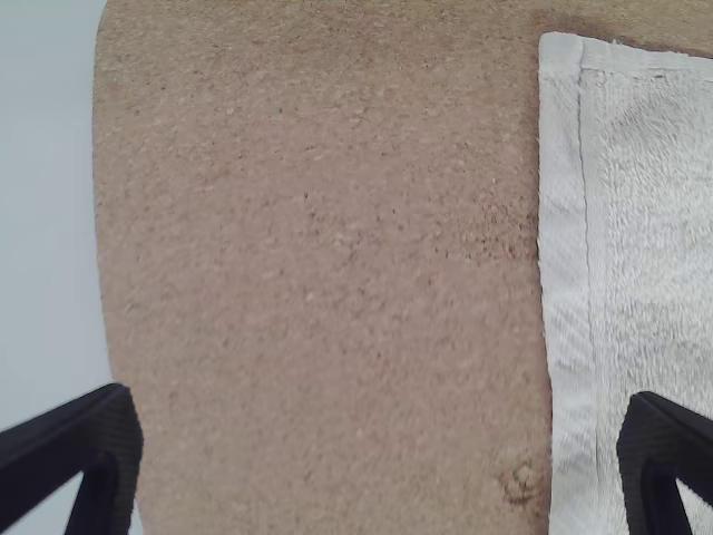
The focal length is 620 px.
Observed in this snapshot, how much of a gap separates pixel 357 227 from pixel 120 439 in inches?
3.79

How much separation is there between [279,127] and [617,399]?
0.127m

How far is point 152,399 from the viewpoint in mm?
170

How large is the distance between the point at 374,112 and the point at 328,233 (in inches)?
1.45

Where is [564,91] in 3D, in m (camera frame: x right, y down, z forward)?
(0.053, -0.055, 0.168)

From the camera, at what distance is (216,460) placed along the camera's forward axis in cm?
16.9

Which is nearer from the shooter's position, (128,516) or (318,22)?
(128,516)

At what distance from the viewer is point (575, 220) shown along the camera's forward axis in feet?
0.548

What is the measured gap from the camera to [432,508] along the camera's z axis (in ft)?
0.551

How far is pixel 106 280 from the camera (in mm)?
170

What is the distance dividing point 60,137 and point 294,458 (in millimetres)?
127

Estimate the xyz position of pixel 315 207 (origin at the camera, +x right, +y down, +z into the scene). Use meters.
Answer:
(-0.019, -0.019, 0.169)

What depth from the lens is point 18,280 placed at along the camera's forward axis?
0.559 ft

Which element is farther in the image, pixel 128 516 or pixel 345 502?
pixel 345 502

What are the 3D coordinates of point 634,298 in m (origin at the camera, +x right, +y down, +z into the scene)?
(0.073, 0.006, 0.167)

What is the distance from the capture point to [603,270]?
0.167 m

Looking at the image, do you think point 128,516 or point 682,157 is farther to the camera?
point 682,157

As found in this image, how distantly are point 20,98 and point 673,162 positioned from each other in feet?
0.718

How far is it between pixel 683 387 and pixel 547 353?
4.9 centimetres

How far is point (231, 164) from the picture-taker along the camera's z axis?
169 millimetres

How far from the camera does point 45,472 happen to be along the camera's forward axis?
64mm
